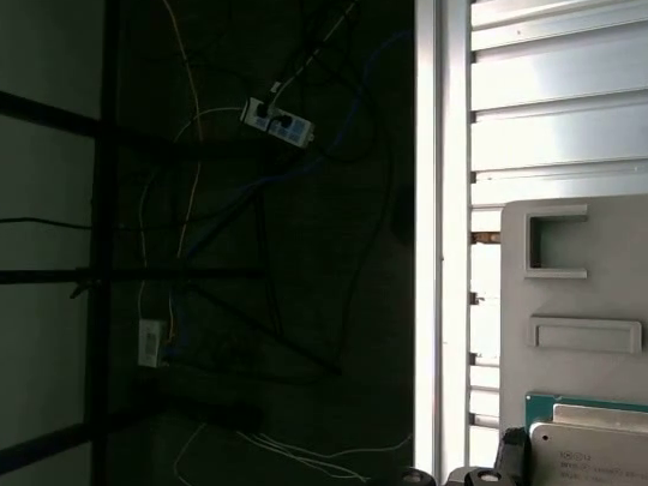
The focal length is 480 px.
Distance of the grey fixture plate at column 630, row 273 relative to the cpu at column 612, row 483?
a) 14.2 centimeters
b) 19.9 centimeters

a) 14.2 centimeters

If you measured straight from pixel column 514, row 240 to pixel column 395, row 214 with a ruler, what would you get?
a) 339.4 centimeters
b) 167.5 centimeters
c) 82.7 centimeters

c) 82.7 centimeters

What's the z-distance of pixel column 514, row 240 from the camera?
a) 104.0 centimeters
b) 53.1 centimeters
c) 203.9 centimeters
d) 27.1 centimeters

d) 27.1 centimeters

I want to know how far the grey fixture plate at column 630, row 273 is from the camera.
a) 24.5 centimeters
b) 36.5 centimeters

a) 24.5 centimeters

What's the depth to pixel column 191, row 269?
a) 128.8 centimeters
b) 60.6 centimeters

a) 128.8 centimeters

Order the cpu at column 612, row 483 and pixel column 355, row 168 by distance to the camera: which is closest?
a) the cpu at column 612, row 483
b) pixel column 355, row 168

a) the cpu at column 612, row 483

